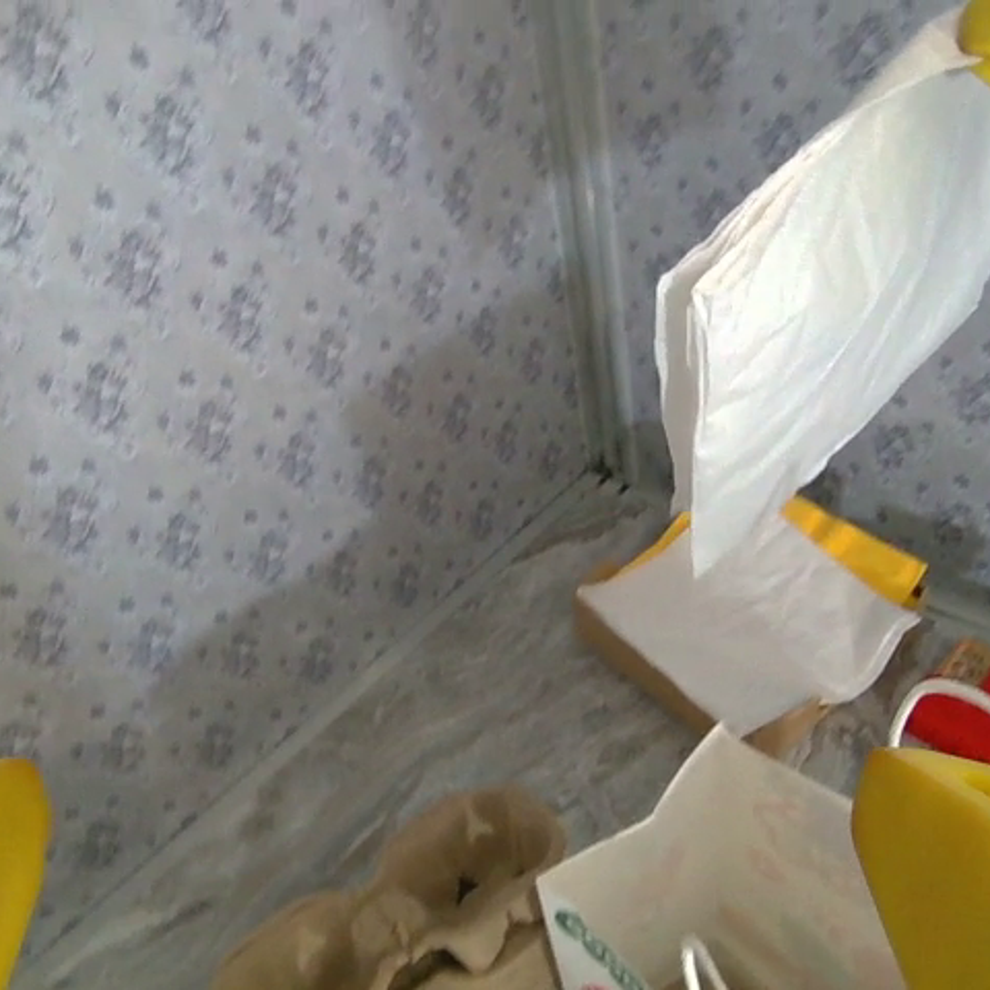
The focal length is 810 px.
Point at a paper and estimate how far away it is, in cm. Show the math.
Pixel: (778, 630)
Edge pixels: (659, 553), (855, 695)
Apparent size = √((855 - 659)² + (695 - 553)²) = 242 px
Real size ≈ 20.3 cm
Distance from the camera = focal length · real size / apparent size = 810 · 20.3 / 242 = 67.9 cm
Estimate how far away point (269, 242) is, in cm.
58.8
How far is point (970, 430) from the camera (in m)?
0.662
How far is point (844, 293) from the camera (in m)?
0.238
